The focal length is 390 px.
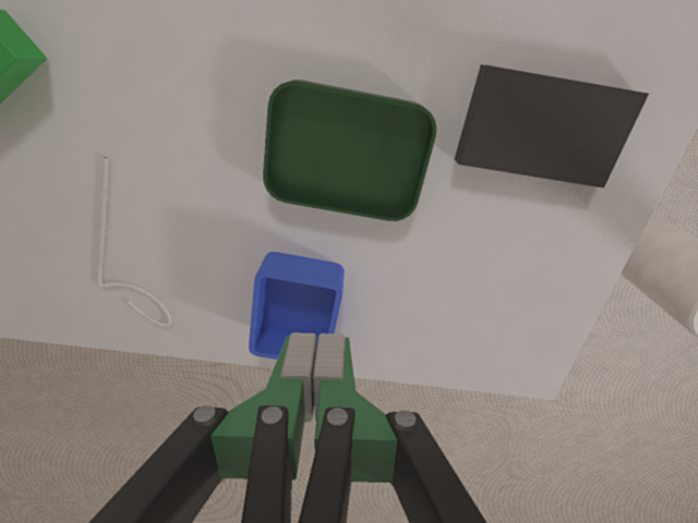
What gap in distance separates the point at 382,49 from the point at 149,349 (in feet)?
1.425

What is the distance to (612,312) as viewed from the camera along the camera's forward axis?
146.7cm

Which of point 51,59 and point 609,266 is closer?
point 51,59

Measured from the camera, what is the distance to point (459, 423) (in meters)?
1.776

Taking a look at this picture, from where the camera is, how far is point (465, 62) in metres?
0.329

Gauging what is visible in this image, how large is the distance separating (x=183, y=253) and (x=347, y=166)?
0.204m

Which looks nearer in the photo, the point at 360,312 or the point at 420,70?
the point at 420,70

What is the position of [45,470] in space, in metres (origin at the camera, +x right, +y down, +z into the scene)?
(-1.595, 1.097, 2.031)

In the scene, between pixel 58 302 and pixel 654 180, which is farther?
pixel 58 302

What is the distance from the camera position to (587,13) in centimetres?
31.0

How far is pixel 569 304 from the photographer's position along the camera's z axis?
0.440 m

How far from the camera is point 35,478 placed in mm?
2069

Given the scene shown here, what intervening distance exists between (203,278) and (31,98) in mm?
226

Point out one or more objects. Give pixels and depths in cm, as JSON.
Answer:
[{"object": "box", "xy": [546, 125], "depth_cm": 33.0}, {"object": "tray", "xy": [346, 149], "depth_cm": 36.3}]

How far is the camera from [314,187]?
381 millimetres

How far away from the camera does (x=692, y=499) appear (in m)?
1.992

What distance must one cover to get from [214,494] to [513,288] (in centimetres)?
225.4

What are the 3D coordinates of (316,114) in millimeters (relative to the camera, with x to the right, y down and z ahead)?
(-29, -132, 349)
